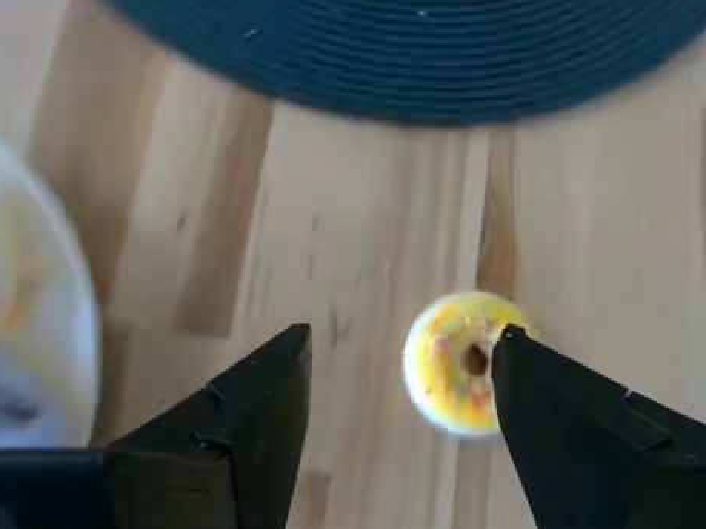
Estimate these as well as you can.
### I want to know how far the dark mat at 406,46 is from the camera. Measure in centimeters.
21.7

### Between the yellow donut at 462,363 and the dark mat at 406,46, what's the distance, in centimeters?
13.7

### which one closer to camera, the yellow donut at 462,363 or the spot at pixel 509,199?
yellow donut at 462,363

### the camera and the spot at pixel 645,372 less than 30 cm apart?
yes

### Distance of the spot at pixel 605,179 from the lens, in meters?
0.214

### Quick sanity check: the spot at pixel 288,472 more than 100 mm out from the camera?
no

